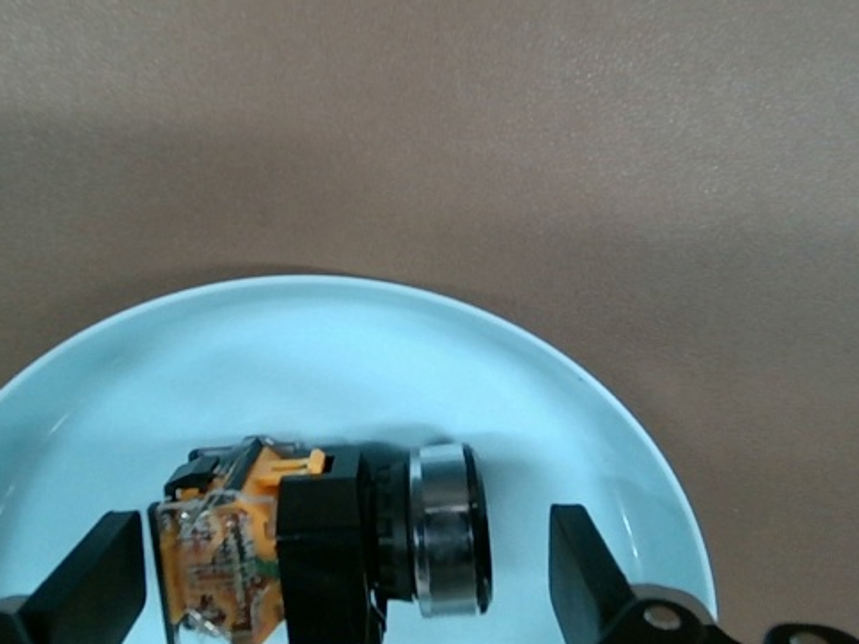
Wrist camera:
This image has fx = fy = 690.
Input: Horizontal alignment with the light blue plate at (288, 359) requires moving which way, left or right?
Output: Looks like left.
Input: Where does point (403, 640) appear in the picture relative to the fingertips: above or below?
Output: In the picture, point (403, 640) is below the fingertips.
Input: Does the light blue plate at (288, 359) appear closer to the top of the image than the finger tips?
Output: Yes.
